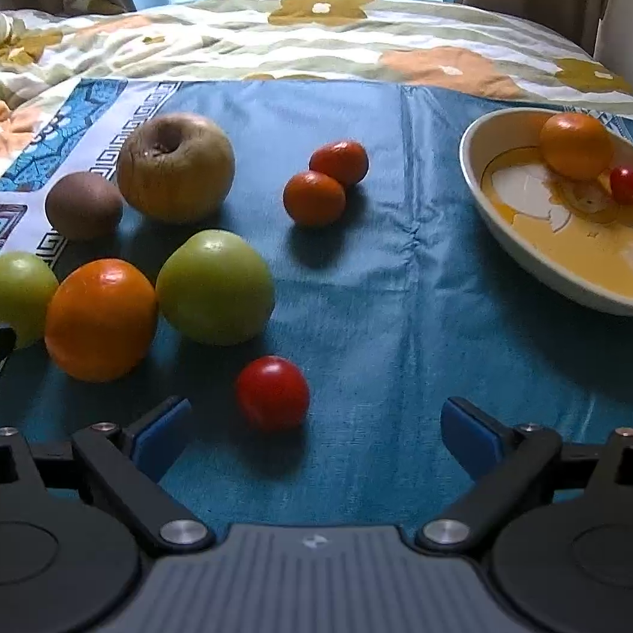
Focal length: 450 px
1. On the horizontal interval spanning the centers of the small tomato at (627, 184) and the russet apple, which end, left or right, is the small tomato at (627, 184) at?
Right.
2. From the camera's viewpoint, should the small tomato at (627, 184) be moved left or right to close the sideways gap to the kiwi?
Left.
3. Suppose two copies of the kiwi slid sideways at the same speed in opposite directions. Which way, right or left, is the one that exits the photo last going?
Right.
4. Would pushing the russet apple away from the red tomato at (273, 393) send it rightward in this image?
No.
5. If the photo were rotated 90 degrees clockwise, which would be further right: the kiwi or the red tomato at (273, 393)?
The kiwi.
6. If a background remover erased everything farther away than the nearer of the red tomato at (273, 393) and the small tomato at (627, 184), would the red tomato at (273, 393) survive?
Yes.
